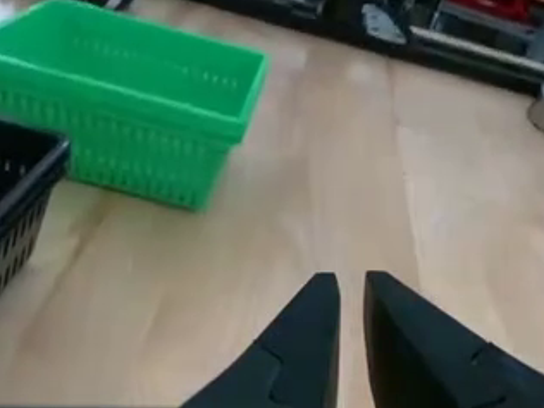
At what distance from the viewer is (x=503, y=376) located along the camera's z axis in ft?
0.208

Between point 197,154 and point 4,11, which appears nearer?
point 197,154

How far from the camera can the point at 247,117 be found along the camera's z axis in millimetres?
288

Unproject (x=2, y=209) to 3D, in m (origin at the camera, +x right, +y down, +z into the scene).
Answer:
(-0.098, 0.002, 0.207)

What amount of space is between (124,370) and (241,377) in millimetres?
181

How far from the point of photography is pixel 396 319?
0.082 meters

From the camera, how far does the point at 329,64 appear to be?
1.979ft

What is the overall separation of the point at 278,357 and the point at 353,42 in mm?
653

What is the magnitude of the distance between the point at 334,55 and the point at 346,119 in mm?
167

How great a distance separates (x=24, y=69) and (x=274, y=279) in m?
0.164

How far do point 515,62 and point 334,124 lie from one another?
39.8cm

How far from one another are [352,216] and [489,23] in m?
4.414

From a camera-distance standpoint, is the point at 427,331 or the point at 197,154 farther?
the point at 197,154

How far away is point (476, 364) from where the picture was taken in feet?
0.218

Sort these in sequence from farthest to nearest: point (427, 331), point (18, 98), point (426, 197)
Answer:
point (426, 197) > point (18, 98) > point (427, 331)

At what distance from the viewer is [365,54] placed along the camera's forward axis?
0.662 meters

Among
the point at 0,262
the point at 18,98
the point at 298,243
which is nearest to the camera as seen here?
the point at 0,262

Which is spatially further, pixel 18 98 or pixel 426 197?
pixel 426 197

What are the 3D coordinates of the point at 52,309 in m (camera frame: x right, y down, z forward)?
(-0.096, 0.046, 0.247)

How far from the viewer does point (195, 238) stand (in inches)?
12.19

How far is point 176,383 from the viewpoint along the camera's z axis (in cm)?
23.0

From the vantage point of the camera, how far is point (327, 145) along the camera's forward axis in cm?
44.1

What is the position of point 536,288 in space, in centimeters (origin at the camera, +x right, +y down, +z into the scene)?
(16.7, 5.3, 34.5)
